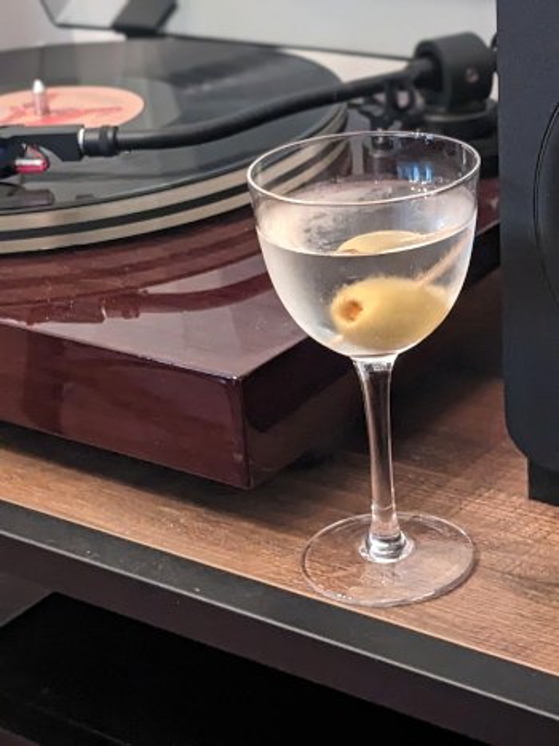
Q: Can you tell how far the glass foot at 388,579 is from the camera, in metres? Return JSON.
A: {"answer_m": 0.557}
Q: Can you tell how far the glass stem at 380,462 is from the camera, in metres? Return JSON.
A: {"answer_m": 0.562}
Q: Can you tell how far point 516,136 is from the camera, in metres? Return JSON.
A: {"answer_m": 0.530}
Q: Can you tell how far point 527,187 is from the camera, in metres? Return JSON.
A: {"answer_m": 0.533}
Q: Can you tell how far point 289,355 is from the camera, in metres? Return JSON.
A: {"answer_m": 0.566}
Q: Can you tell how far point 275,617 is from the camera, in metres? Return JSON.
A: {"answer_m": 0.539}
